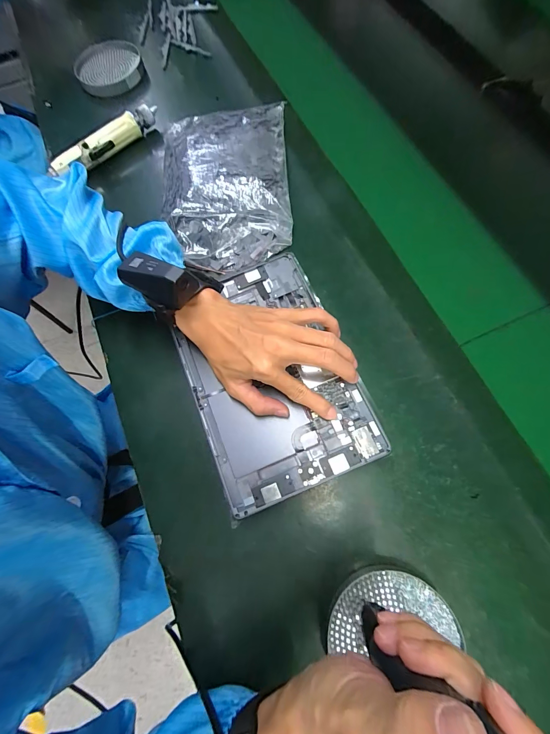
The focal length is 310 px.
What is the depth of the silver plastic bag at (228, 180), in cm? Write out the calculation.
Edges: (225, 111), (225, 278)
True size across the view ≈ 23.7 cm
Apparent size = 278 - 111 = 167 px
Distance from the camera = focal length * true size / apparent size = 310 * 23.7 / 167 = 44.0 cm
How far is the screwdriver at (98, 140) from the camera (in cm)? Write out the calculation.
Edges: (52, 174), (157, 107)
True size across the view ≈ 19.2 cm
Apparent size = sqrt((157 - 52)^2 + (174 - 107)^2) = 125 px
Distance from the camera = focal length * true size / apparent size = 310 * 19.2 / 125 = 47.6 cm
